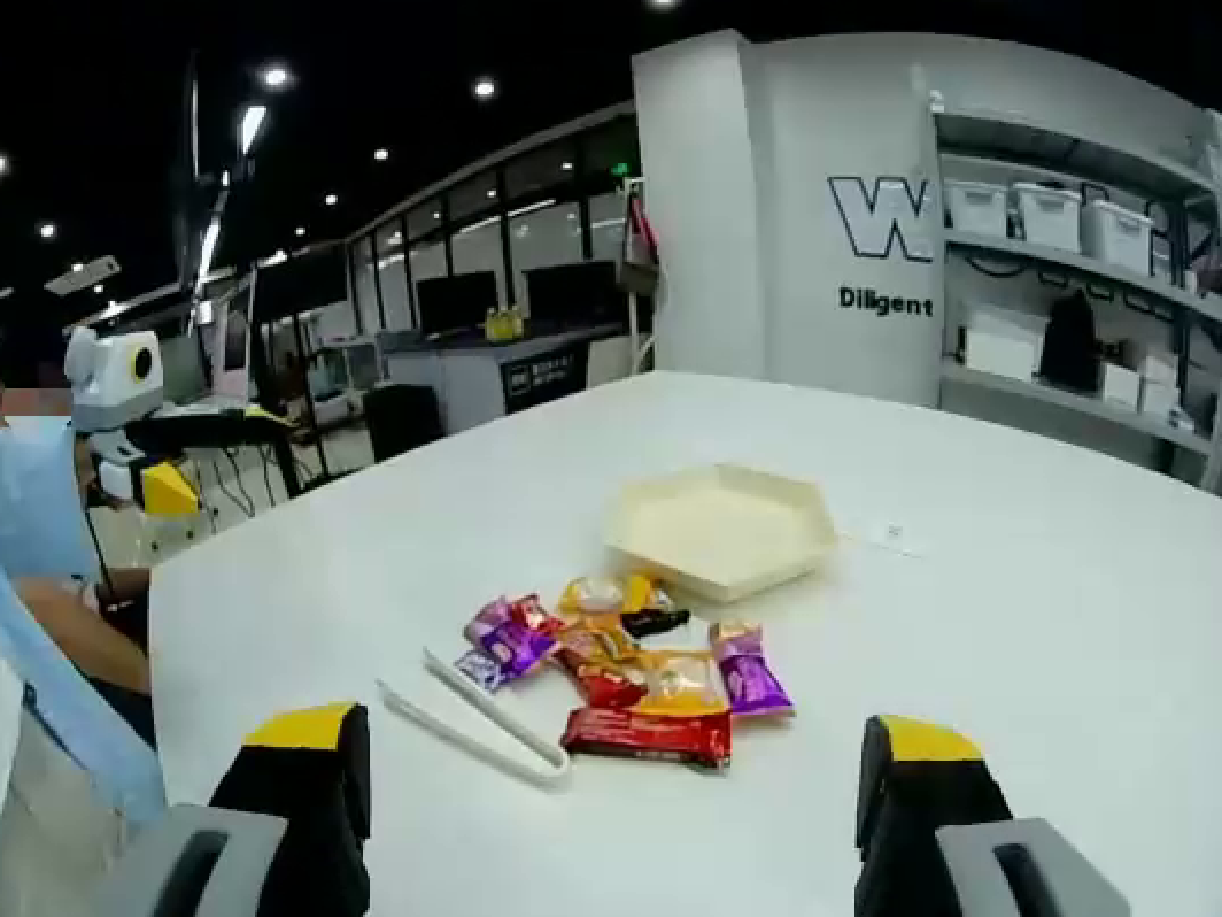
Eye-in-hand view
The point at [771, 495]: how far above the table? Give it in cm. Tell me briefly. Its height is 1.9 cm.
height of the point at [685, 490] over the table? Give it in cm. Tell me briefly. Its height is 1.9 cm.
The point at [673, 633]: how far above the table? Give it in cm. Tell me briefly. Its height is 0.0 cm.
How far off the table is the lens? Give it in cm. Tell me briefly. The camera is at 23.2 cm.
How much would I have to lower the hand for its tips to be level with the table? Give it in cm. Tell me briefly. The tips are 12.7 cm up.
